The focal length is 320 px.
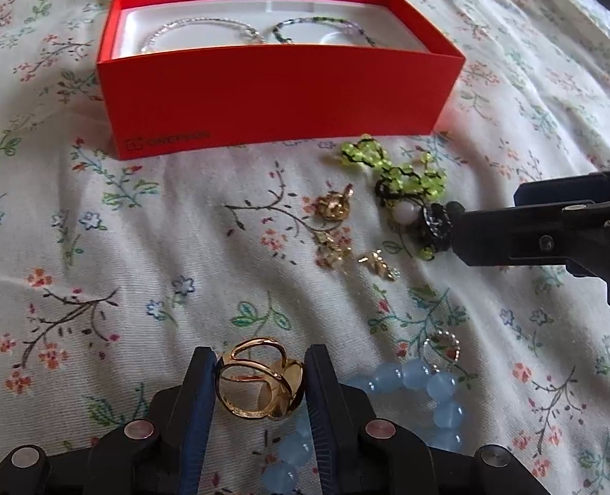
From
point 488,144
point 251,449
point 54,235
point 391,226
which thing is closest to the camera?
point 251,449

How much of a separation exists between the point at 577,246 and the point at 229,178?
0.145m

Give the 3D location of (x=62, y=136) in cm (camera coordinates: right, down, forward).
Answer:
(-12.5, -6.0, 16.2)

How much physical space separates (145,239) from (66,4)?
0.926 feet

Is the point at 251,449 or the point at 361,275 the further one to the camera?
the point at 361,275

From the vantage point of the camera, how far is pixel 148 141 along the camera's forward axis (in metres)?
0.165

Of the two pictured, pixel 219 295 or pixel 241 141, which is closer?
pixel 219 295

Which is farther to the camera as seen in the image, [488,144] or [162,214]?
[488,144]

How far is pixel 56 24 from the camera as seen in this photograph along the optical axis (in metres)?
0.219

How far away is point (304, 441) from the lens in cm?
12.1

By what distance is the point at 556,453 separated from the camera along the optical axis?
12.5 cm

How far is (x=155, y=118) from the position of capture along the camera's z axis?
0.156 metres

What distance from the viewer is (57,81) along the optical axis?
185 mm

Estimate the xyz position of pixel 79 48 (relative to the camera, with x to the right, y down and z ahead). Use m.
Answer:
(-0.154, -0.143, 0.204)

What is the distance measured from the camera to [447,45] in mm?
181

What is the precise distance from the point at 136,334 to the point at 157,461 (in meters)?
0.069

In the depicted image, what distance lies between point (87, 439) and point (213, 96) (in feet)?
0.488

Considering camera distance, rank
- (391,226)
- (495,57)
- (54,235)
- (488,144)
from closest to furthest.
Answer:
(54,235) < (391,226) < (488,144) < (495,57)

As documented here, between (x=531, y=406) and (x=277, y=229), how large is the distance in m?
0.142

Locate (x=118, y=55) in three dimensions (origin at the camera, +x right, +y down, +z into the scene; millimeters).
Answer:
(-88, -95, 150)

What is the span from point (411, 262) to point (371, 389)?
0.202 feet

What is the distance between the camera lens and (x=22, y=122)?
16.4 cm

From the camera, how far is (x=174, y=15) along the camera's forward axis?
182 millimetres
